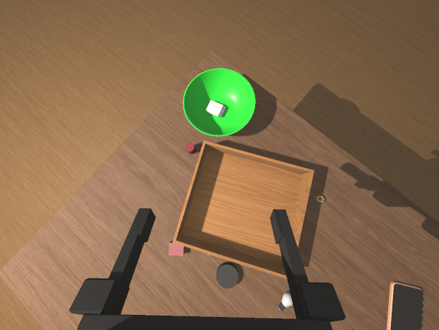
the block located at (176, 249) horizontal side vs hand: left
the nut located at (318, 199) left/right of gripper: right
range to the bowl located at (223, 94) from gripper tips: 0.406 m
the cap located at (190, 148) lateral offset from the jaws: 0.075 m to the left
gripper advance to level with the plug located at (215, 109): 0.362 m
